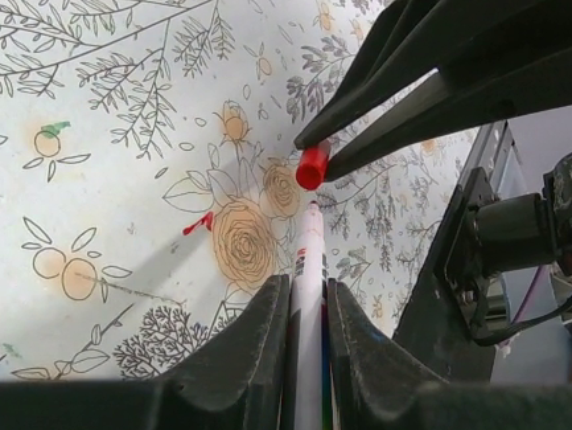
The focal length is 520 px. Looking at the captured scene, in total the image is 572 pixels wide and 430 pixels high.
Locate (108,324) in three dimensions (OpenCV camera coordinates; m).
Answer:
(-0.054, 0.034, 0.161)

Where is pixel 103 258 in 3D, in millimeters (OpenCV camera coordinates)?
(-57, 14, 165)

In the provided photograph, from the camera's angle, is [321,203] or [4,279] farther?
[321,203]

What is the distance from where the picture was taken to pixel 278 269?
23.2cm

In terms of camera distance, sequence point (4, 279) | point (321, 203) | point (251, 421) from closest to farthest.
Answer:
1. point (251, 421)
2. point (4, 279)
3. point (321, 203)

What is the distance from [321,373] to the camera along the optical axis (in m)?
0.103

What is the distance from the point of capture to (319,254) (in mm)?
155

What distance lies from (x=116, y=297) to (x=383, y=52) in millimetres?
139

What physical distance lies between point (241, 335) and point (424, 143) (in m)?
0.356

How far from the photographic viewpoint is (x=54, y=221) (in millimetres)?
156

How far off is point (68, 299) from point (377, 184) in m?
0.222

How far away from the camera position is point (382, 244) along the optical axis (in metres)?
0.320

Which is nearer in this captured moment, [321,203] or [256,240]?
[256,240]

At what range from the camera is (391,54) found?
0.191 meters

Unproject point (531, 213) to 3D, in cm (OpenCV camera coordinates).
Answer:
(19.9, -0.1, 40.8)

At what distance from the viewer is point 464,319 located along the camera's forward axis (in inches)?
15.53

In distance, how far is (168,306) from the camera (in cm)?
18.0

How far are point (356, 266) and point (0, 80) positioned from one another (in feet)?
0.632

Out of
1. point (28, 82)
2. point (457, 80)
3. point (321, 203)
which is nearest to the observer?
point (28, 82)

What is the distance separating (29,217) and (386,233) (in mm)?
223

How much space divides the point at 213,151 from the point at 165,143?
25mm

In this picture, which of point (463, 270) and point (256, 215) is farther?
point (463, 270)

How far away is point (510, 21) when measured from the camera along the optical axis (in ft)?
0.582
